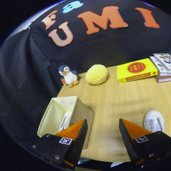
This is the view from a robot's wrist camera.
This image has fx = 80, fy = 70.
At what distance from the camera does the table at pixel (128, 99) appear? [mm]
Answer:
348
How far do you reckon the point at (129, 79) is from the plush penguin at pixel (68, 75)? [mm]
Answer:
480
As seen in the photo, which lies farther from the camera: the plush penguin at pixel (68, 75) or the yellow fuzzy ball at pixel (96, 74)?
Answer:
plush penguin
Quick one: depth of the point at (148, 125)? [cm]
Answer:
17.4
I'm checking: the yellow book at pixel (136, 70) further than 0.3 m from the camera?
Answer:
Yep.
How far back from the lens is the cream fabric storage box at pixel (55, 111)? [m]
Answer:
0.396
